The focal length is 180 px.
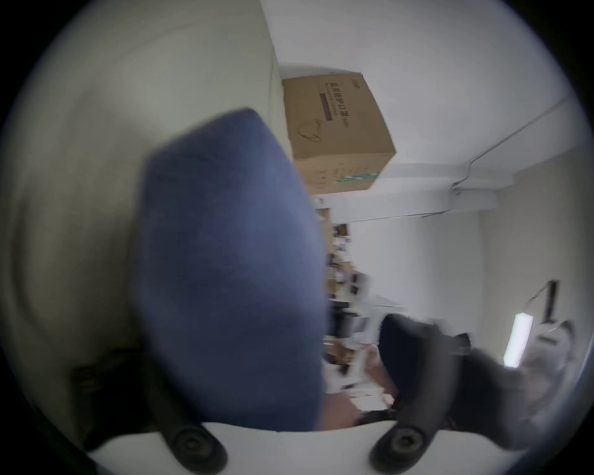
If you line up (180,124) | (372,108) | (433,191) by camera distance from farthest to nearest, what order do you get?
1. (433,191)
2. (372,108)
3. (180,124)

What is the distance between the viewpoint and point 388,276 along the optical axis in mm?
3456

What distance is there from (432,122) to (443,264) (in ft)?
11.581

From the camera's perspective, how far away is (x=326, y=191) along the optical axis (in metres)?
1.160

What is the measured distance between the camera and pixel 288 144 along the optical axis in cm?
63.1

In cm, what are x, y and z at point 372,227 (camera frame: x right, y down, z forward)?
(159.8, -23.7, 352.5)

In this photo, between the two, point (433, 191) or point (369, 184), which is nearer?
point (369, 184)

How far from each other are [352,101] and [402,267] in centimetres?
366.1

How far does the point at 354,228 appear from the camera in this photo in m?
3.563

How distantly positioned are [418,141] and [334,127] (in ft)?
4.767

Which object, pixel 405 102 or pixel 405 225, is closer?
pixel 405 102

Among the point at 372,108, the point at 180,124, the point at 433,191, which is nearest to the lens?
the point at 180,124

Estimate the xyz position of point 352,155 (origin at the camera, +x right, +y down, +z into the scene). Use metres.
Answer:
(0.243, -0.368, 0.698)

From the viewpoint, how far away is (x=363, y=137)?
2.262 ft

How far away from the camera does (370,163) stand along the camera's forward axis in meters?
0.776

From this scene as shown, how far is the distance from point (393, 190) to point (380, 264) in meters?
1.568

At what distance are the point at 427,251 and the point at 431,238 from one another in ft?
1.026

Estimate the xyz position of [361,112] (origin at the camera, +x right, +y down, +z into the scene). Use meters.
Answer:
(0.321, -0.633, 0.699)

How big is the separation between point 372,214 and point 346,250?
3.035 feet

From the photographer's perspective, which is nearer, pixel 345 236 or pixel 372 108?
pixel 372 108

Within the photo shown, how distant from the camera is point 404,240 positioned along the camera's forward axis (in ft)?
11.312

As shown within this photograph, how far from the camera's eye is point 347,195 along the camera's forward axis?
322.9 cm

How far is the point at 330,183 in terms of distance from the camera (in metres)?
1.028
